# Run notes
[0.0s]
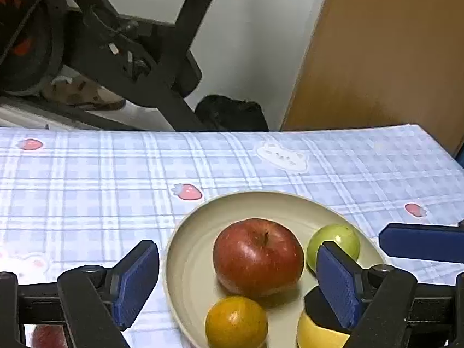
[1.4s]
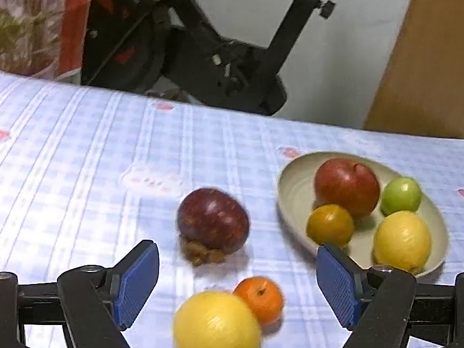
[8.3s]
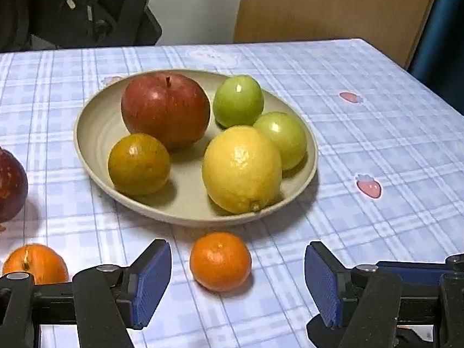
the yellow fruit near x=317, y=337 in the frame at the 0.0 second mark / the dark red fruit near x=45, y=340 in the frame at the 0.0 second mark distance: 172mm
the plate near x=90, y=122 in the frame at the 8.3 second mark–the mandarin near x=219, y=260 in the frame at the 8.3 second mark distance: 168mm
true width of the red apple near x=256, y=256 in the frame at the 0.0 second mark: 67mm
